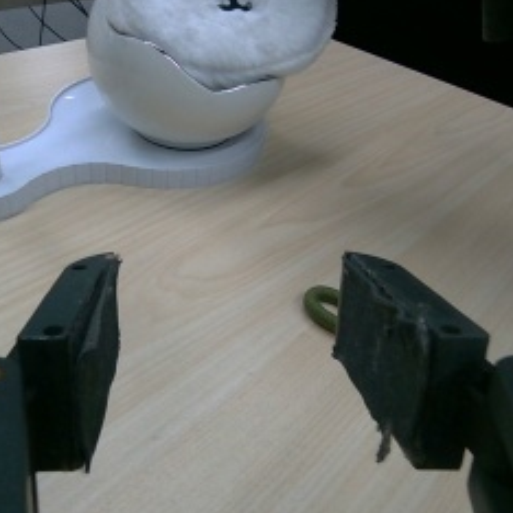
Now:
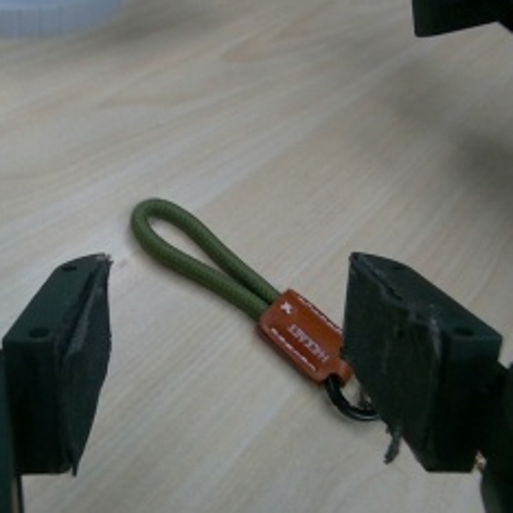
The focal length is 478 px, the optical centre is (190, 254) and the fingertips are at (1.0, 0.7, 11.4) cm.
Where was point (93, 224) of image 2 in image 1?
[275, 307]
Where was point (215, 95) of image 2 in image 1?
[344, 211]
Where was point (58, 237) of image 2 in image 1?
[252, 318]
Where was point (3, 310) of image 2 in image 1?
[223, 370]
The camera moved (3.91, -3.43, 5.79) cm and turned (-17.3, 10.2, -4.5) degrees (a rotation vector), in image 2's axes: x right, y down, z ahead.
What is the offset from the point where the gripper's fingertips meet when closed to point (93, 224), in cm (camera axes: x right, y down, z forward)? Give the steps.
Same point in image 1: (275, 307)
Lens distortion: small
Corrected for the turn = (275, 307) rotated by (17.3, -10.2, 4.5) degrees = (190, 165)
Parallax in x = 190 − 93 = 97 px
Pixels from centre = 190 − 190 = 0 px
Depth = (focal length × move right − pixels from centre × move ahead) ÷ parallax = (478 × 3.91 − 0 × 5.79) ÷ 97 = (1868.98 − 0) ÷ 97 = 1868.98 ÷ 97 = 19.3 cm
Right of the camera = (x − centre x) × depth ÷ focal length = (93 − 190) × 19.3 ÷ 478 = -3.9 cm
Down from the camera = (y − centre y) × depth ÷ focal length = (224 − 254) × 19.3 ÷ 478 = -1.2 cm
From the fingertips = (right, down, depth) − fingertips = (-3.9, -1.2, 19.3) − (1.0, 0.7, 11.4) = (-4.9, -1.9, 7.9) cm
Between the fingers? no
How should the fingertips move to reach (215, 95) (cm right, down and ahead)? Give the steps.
Same point in image 1: (344, 211)
Lens distortion: small
Corrected for the turn = (344, 211) rotated by (17.3, -10.2, 4.5) degrees = (270, 71)
Parallax in x = 270 − 215 = 55 px
Pixels from centre = 270 − 190 = 80 px
Depth = (focal length × move right − pixels from centre × move ahead) ÷ parallax = (478 × 3.91 − 80 × 5.79) ÷ 55 = (1868.98 − 463.2) ÷ 55 = 1405.78 ÷ 55 = 25.6 cm
Right of the camera = (x − centre x) × depth ÷ focal length = (215 − 190) × 25.6 ÷ 478 = 1.3 cm
Down from the camera = (y − centre y) × depth ÷ focal length = (95 − 254) × 25.6 ÷ 478 = -8.5 cm
From the fingertips = (right, down, depth) − fingertips = (1.3, -8.5, 25.6) − (1.0, 0.7, 11.4) = (0.3, -9.2, 14.2) cm
Between the fingers? no
